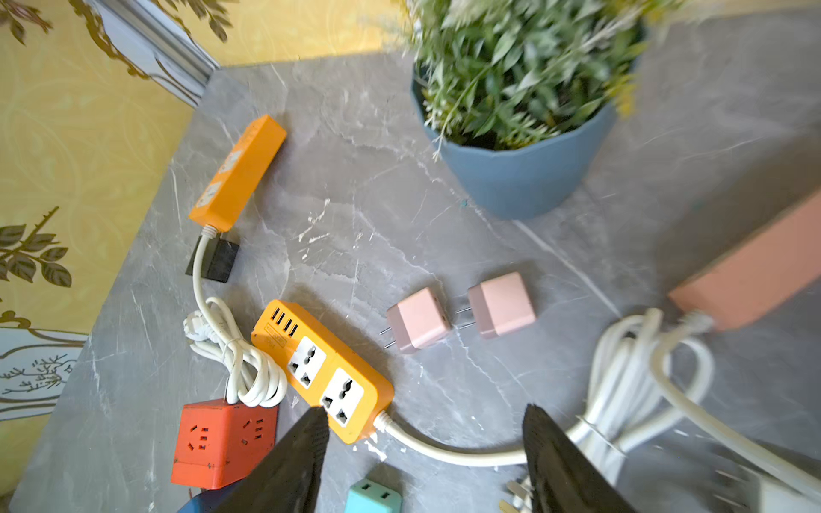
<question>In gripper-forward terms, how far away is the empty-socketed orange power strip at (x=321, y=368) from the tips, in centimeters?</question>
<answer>13.0 cm</answer>
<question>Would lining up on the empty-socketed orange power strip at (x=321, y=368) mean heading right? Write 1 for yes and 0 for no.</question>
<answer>0</answer>
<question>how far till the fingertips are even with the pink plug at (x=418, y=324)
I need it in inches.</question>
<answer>5.3 in</answer>
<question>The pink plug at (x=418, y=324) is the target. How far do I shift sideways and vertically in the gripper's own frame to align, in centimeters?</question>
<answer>0.1 cm left; 7.1 cm down</answer>
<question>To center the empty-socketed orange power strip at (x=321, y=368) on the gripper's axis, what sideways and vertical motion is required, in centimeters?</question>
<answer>8.9 cm left; 11.5 cm down</answer>
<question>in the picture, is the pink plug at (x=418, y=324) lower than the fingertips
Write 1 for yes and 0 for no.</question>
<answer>0</answer>
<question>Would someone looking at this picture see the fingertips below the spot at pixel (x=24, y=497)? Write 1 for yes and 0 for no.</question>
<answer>0</answer>
